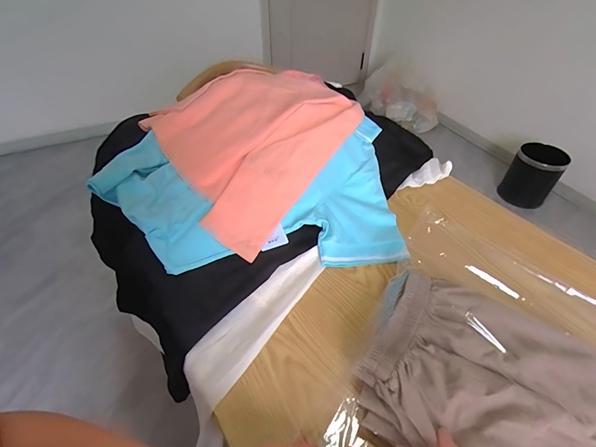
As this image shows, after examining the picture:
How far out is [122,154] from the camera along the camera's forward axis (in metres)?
0.543

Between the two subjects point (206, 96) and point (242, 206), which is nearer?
point (242, 206)

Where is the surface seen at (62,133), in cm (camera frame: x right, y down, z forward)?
(-150.5, -57.5, 209.6)

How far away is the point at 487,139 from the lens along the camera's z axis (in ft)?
7.807

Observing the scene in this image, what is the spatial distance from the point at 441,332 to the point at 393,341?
0.201ft

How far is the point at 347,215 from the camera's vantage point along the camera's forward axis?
1.860 feet

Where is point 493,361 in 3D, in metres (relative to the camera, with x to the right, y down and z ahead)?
(0.216, 0.152, 0.361)

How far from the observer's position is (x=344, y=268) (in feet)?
1.694

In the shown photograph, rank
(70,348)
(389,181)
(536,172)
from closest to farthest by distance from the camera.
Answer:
(389,181) → (70,348) → (536,172)

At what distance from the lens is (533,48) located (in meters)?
2.035

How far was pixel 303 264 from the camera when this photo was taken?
51.1 cm

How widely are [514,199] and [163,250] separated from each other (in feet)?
6.462

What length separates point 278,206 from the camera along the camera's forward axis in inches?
21.56

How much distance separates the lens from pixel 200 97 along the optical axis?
2.204 feet

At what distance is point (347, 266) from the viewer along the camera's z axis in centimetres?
51.8

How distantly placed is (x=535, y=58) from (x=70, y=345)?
9.562ft

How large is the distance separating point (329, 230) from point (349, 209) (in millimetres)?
65

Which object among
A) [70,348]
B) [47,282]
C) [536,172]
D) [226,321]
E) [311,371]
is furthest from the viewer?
[536,172]

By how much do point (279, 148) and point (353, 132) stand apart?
0.167m

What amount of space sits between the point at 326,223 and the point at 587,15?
2328mm

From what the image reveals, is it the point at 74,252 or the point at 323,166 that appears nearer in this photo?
the point at 323,166

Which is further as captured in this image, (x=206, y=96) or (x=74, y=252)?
(x=74, y=252)

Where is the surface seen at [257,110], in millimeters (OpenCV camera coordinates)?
(-82, -227, 658)
